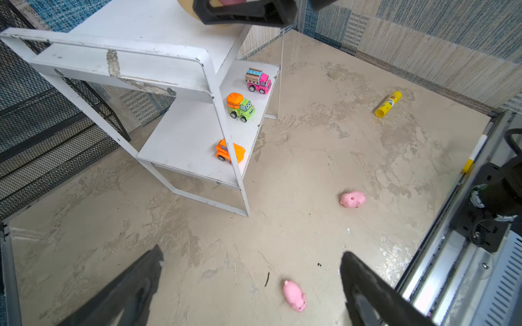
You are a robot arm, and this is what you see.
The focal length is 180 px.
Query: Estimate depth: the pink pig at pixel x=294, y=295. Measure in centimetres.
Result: The pink pig at pixel x=294, y=295 lies at roughly 32.3 centimetres from the camera.
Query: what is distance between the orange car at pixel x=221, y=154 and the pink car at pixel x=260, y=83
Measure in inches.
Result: Straight-line distance, the orange car at pixel x=221, y=154 to the pink car at pixel x=260, y=83: 6.4 inches.
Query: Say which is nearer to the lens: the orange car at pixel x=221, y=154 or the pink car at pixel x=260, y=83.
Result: Of the orange car at pixel x=221, y=154 and the pink car at pixel x=260, y=83, the camera is closer to the orange car.
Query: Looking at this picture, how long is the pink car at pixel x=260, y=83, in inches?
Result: The object referred to as the pink car at pixel x=260, y=83 is roughly 2.0 inches long.
